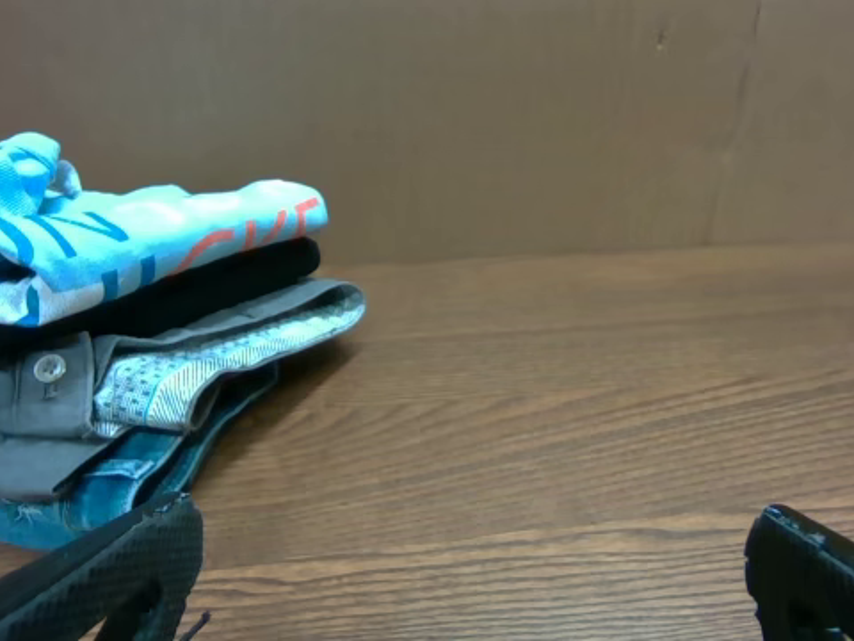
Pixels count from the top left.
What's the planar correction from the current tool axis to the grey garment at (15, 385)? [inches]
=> left: 9 inches, down: 3 inches
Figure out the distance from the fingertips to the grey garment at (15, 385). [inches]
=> roughly 11 inches
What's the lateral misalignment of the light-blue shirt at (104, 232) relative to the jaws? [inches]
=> left: 7 inches
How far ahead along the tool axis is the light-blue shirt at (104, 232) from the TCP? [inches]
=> roughly 8 inches
